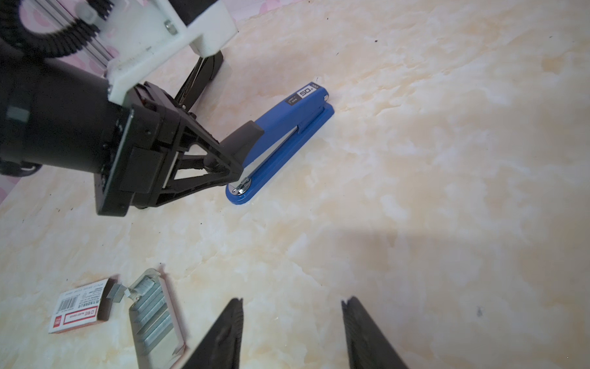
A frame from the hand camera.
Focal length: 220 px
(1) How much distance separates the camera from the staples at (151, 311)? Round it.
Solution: 8 inches
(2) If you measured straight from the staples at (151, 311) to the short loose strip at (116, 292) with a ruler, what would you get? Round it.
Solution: 3 inches
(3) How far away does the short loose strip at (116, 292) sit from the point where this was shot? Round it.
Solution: 9 inches
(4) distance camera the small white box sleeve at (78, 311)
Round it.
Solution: 9 inches
